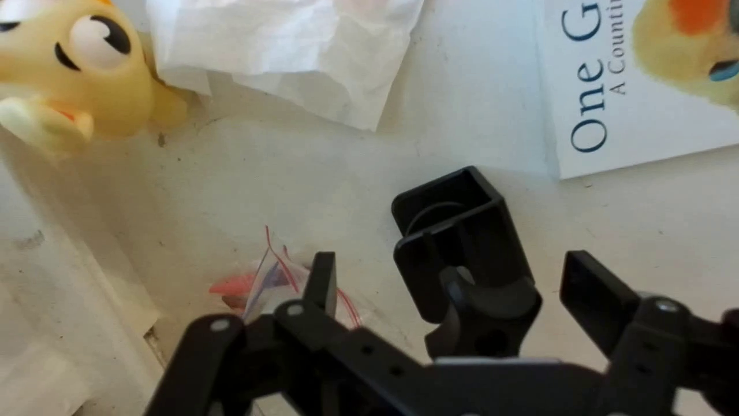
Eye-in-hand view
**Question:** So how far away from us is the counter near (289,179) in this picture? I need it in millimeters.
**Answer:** Maybe 250 millimeters.

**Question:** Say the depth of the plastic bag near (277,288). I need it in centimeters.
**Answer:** Its depth is about 26.1 centimeters.

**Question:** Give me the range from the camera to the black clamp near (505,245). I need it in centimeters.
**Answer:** Close to 18.3 centimeters.

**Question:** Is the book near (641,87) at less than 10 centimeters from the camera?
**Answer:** no

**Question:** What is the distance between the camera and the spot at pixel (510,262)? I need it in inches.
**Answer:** The depth is 7.3 inches.

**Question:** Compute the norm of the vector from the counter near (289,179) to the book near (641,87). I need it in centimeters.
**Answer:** My estimate is 19.3 centimeters.

